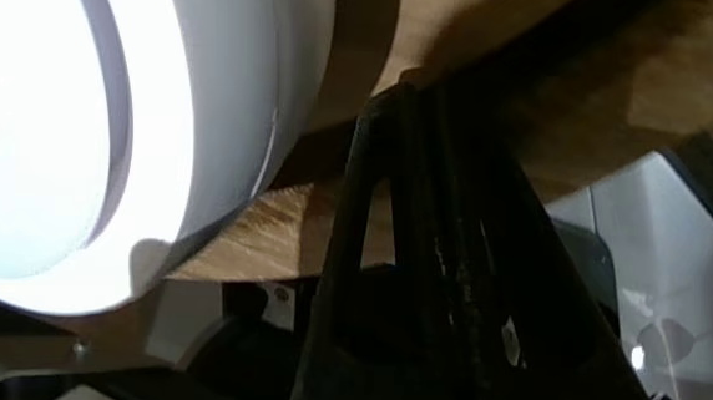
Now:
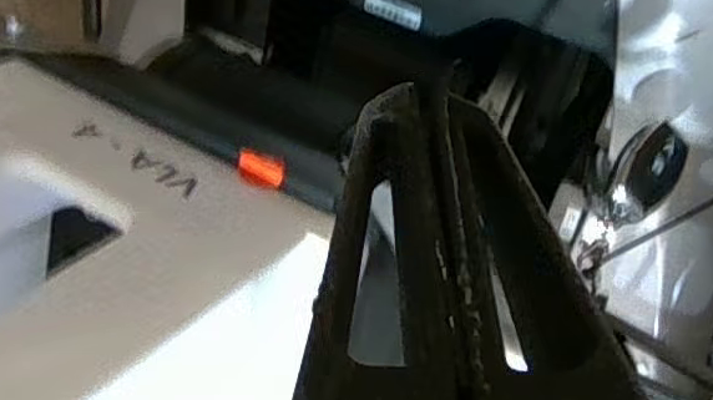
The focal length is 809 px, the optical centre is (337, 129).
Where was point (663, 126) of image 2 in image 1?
[666, 396]
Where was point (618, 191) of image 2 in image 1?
out of view
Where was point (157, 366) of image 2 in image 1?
out of view
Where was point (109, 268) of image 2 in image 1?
out of view
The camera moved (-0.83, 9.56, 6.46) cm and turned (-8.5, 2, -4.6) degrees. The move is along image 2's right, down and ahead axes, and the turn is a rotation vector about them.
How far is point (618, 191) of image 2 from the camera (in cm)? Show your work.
Match in image 1: out of view, so can't triangulate
Depth ≈ 37.5 cm
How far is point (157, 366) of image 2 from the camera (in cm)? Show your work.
Match in image 1: out of view, so can't triangulate
Depth ≈ 24.2 cm
